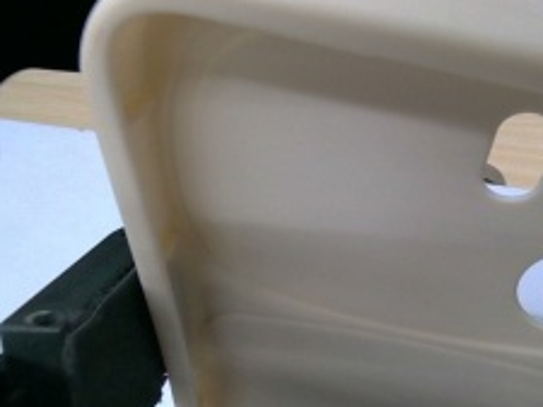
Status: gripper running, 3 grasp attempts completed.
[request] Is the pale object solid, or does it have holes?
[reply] It has holes through it.
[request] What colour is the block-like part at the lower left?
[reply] It is black.
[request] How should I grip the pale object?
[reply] Gently, by its raised rim.
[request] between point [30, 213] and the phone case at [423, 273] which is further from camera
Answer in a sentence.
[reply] Ranking point [30, 213] and the phone case at [423, 273] by depth, the farther comes out as point [30, 213].
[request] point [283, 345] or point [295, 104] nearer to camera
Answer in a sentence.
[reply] Measured from the camera, the closer of point [283, 345] and point [295, 104] is point [295, 104].
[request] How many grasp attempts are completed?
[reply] The status reports 3 grasp attempts completed.
